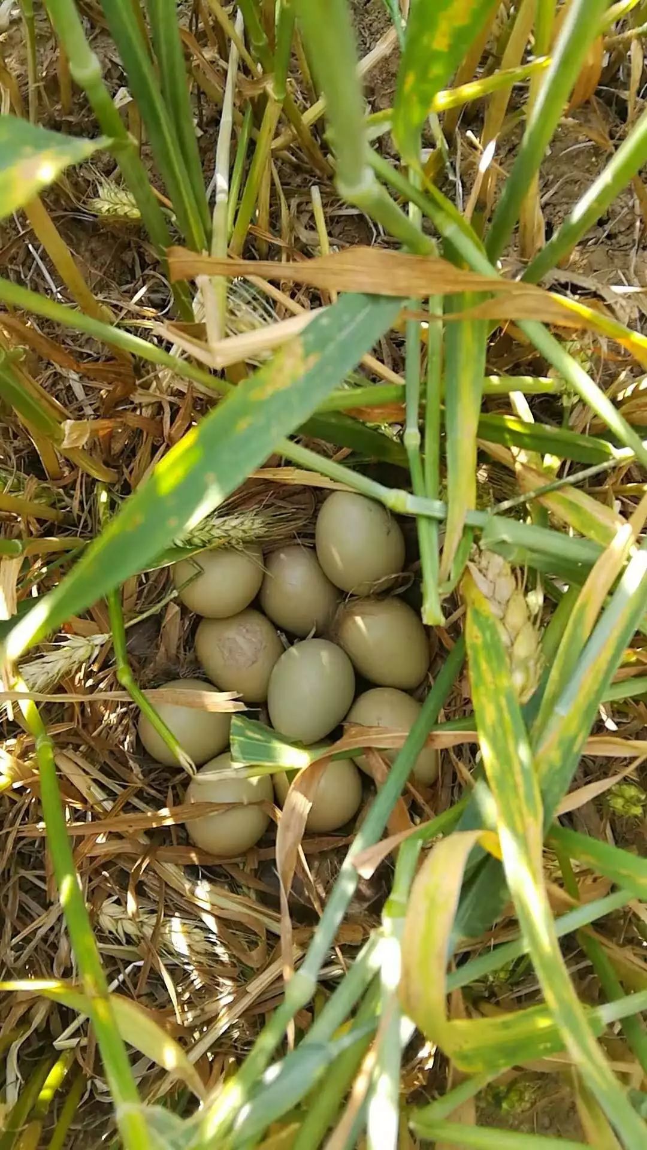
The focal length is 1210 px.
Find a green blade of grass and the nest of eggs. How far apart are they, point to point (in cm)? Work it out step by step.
Green blade of grass: pixel (460, 420), depth ≈ 41.3 cm
Nest of eggs: pixel (297, 667), depth ≈ 52.5 cm
Offset in the image plane ≈ 10.9 cm
Depth offset = 52.5 − 41.3 = 11.2 cm
Total distance = √(offset in the image plane² + depth offset²) = √(10.9² + 11.2²) = 15.6 cm
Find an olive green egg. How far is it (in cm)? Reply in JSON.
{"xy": [310, 690], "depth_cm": 52.0}
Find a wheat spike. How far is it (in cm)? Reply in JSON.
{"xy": [510, 619], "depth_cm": 41.9}
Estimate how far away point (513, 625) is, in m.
0.42
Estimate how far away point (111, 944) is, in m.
0.56
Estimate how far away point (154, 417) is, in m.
0.54
